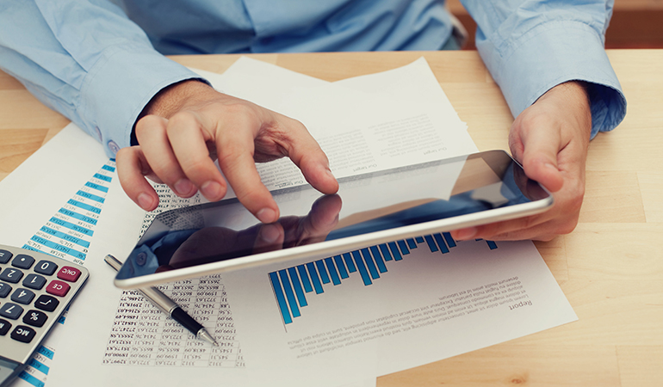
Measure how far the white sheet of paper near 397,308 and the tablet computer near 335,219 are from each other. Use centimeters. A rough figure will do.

Estimated: 7 centimeters.

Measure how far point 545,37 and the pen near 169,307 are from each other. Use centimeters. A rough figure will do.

Estimated: 34 centimeters.

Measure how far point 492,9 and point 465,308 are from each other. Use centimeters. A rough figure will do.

Estimated: 27 centimeters.

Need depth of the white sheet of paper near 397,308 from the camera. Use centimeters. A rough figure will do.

Around 28 centimeters.

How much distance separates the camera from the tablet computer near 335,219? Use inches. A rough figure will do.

Roughly 10 inches.

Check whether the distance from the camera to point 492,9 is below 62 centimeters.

yes

